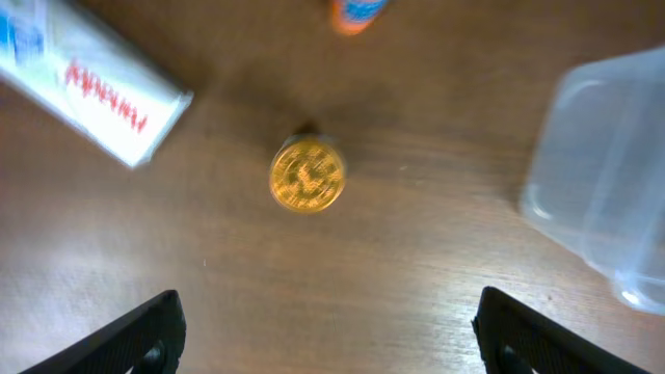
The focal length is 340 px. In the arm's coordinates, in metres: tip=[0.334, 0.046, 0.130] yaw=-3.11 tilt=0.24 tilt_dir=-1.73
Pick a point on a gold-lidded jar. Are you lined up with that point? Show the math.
Gold-lidded jar: at (309, 176)
Spot straight below the gripper: (324, 212)
Error right in the picture ≈ -0.008 m
Error up in the picture ≈ 0.020 m
Picture right, in the arm's axes = (cos(yaw), sin(yaw)) = (cos(-3.11), sin(-3.11)) = (-1.000, -0.032)
Picture up, in the arm's axes = (-sin(yaw), cos(yaw)) = (0.032, -1.000)
Move = error right × picture right + error up × picture up = -0.008 × (-1.000, -0.032) + 0.020 × (0.032, -1.000) = (0.009, -0.020) m
Target = tip + move = (0.334, 0.046) + (0.009, -0.020) = (0.343, 0.026) m
Distance to move = √(0.009² + (-0.020)²) = 0.022 m
Lined up (within 0.02 m)? 0.022 ≥ 0.02, so no
